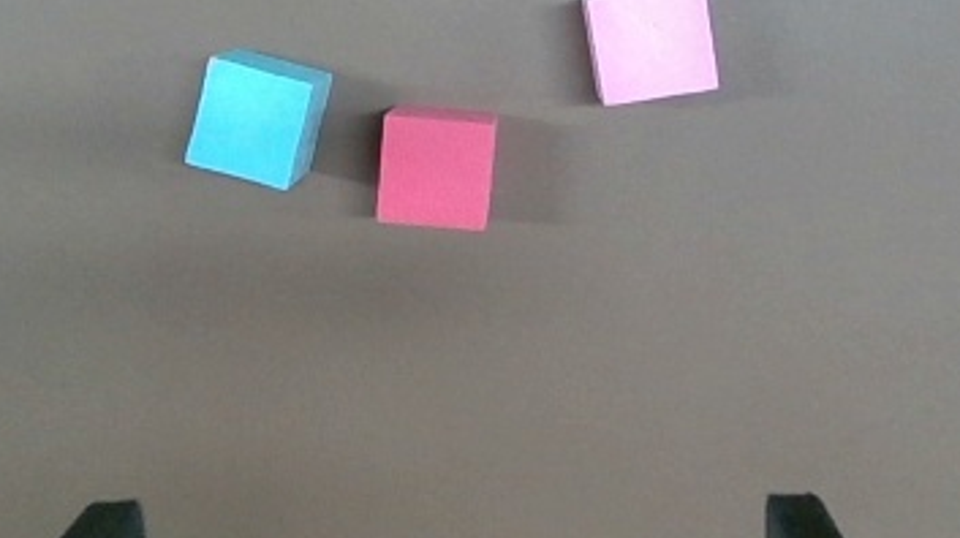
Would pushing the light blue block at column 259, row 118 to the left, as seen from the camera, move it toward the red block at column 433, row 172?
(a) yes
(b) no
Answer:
b
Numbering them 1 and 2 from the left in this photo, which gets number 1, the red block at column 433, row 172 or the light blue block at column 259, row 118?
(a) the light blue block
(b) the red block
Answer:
a
